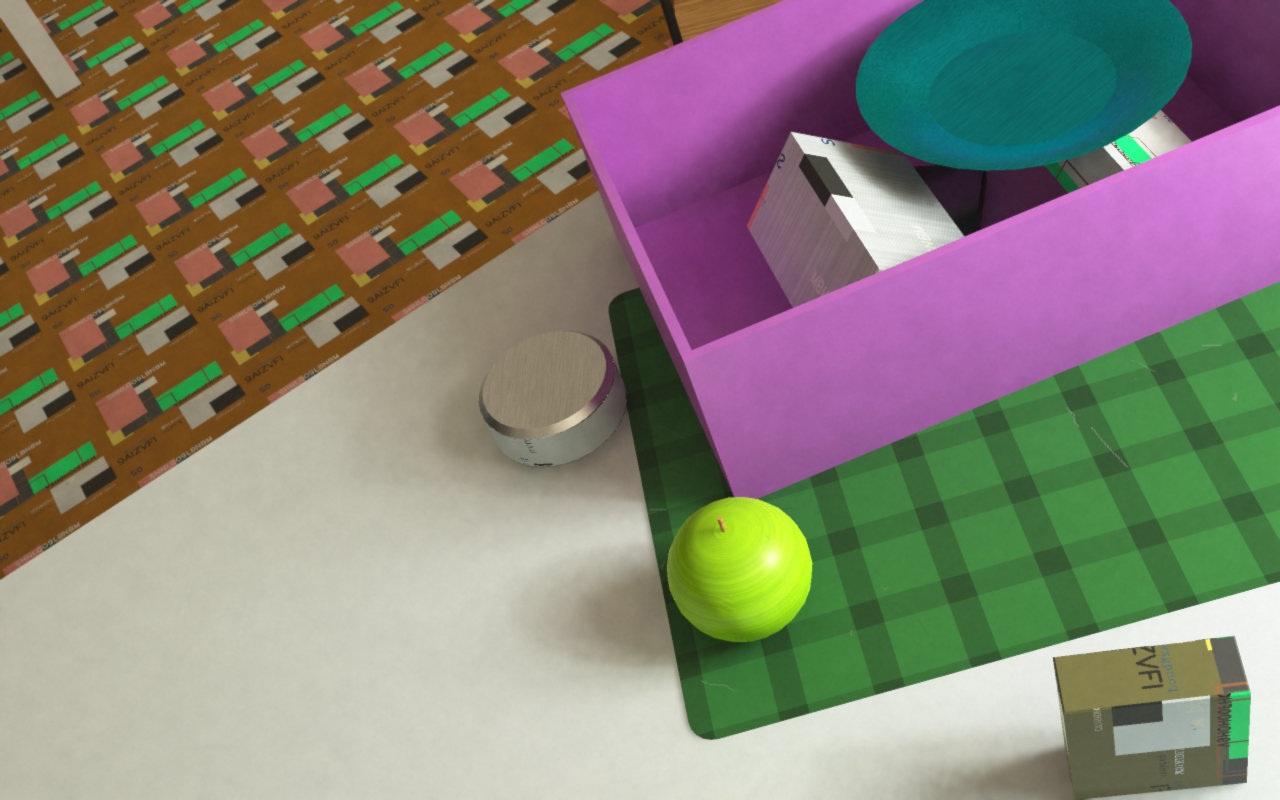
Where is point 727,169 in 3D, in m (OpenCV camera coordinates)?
(0.058, -0.153, 0.983)

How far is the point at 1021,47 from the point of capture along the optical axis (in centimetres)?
87.9

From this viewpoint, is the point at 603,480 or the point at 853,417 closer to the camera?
the point at 853,417

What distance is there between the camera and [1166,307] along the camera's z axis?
0.807 metres

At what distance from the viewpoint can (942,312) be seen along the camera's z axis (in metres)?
0.760

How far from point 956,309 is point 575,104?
0.921ft

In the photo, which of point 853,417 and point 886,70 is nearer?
point 853,417

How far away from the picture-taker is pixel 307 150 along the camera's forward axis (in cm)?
240.8

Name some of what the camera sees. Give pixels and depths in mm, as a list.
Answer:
- plate (1020,78): 860 mm

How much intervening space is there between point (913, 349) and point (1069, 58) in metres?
0.221

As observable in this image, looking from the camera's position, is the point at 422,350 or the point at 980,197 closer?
the point at 980,197

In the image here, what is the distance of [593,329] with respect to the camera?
3.106 ft

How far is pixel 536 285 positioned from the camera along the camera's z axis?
0.990 metres

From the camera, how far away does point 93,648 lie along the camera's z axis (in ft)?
2.900

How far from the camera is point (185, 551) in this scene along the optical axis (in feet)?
3.006

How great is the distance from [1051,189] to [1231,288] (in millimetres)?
140

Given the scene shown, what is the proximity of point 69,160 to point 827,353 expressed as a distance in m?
2.176

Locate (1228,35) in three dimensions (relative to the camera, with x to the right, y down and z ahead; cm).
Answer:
(34.6, -21.4, 86.9)
